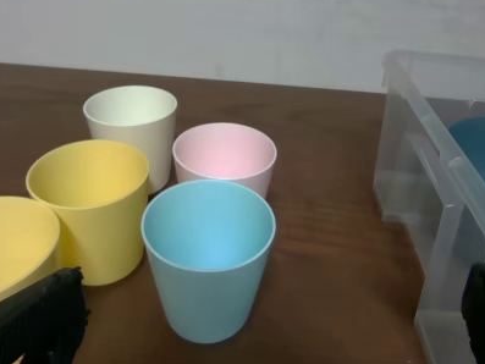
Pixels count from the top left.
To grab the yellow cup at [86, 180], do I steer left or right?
My answer: left.
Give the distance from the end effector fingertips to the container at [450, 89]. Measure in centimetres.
My estimate: 33.4 cm.
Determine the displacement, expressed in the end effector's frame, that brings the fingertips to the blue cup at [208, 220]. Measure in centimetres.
In the end effector's own frame, reaching the blue cup at [208, 220] takes a move of 4.1 cm left, 9.7 cm down and 15.7 cm forward.
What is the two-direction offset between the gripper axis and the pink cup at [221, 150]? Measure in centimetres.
The alignment correction needed for the pink cup at [221, 150] in the tool frame is 4.2 cm left and 9.4 cm down.
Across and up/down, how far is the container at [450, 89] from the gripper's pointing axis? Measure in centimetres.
The sideways and vertical offset from the gripper's axis to the container at [450, 89] is 17.0 cm right and 4.2 cm down.
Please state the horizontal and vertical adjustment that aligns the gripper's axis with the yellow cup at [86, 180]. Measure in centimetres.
It's 14.3 cm left and 9.0 cm down in the gripper's frame.
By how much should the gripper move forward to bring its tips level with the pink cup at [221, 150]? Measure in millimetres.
Roughly 259 mm.
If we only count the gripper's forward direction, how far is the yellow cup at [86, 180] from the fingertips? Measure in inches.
About 7.8 in.
